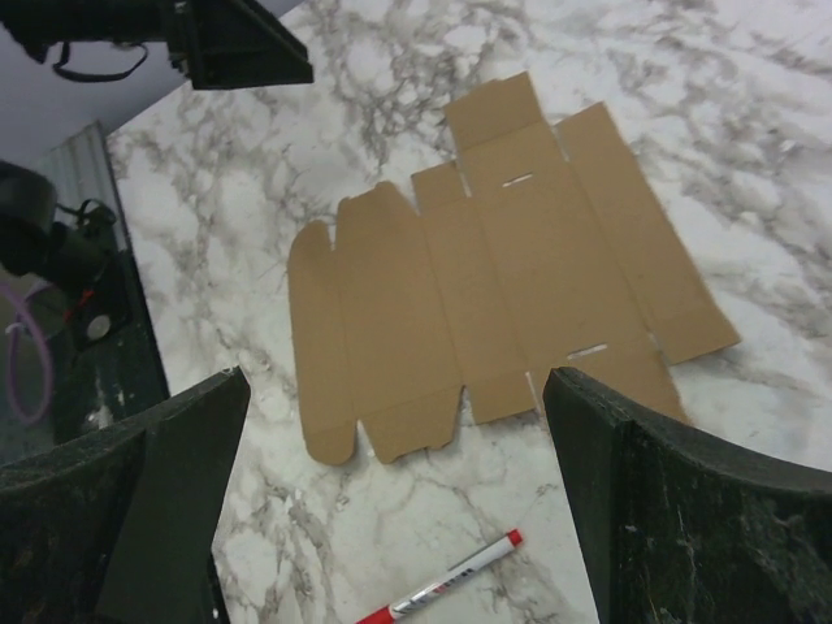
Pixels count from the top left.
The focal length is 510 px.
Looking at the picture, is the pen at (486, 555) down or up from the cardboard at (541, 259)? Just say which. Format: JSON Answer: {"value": "down"}
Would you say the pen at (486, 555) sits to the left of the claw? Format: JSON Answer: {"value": false}
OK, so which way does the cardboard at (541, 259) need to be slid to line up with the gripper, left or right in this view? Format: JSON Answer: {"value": "left"}
